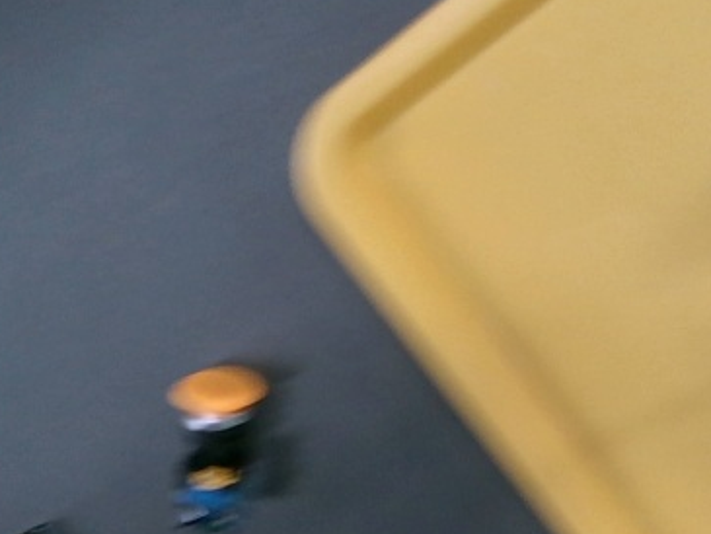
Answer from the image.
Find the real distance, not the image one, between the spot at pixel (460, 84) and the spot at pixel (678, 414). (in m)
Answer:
Close to 0.184 metres.
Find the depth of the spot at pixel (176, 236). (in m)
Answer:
It's roughly 0.366 metres from the lens.
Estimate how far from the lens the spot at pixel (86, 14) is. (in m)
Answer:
Roughly 0.345 metres.
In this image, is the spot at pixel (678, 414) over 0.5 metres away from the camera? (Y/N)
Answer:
N
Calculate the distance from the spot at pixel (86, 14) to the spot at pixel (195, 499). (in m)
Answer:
Just about 0.228 metres.
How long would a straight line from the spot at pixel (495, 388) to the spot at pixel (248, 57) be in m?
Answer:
That's roughly 0.181 metres.
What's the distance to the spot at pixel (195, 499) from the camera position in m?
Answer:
0.362 metres.
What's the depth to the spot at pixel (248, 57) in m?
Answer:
Around 0.339 metres.
